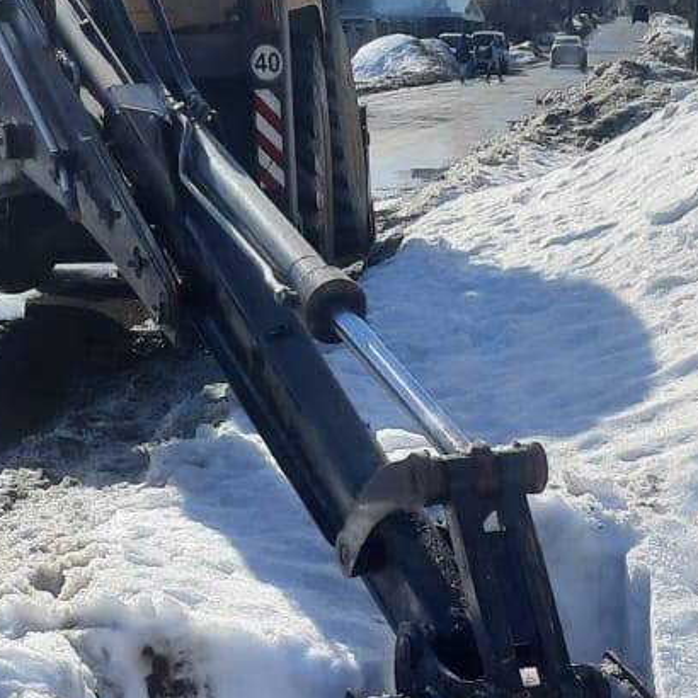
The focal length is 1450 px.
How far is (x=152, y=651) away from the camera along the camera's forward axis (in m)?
3.58

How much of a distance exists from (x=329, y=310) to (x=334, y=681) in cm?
100

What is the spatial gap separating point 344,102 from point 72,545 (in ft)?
16.7

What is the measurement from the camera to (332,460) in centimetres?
320

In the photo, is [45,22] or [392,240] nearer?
[45,22]

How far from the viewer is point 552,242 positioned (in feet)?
26.7

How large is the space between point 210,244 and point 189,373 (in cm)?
342

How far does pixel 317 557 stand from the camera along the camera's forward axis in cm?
440

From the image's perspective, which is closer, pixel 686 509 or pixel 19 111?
pixel 686 509

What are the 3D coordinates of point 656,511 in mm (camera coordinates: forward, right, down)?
(4405, 943, 500)

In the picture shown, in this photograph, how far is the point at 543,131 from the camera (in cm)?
1393

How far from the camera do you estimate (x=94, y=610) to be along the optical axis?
361cm

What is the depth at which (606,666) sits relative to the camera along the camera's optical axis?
2.79 metres

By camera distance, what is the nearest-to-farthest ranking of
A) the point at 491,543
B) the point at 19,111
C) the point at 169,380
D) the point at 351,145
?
the point at 491,543 → the point at 19,111 → the point at 169,380 → the point at 351,145

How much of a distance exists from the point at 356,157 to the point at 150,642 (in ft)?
19.0

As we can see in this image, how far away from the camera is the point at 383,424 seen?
554cm

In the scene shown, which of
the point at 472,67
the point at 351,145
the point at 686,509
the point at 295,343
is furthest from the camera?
the point at 472,67

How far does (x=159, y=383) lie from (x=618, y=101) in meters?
9.30

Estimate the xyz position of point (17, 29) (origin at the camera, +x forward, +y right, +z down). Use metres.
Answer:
(5.20, -1.15, -1.11)

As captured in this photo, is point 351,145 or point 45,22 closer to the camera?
point 45,22

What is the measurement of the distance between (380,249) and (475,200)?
1276mm

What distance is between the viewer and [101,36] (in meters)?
4.96

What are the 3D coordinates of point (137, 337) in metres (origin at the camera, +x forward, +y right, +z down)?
(8.81, -1.25, -0.07)
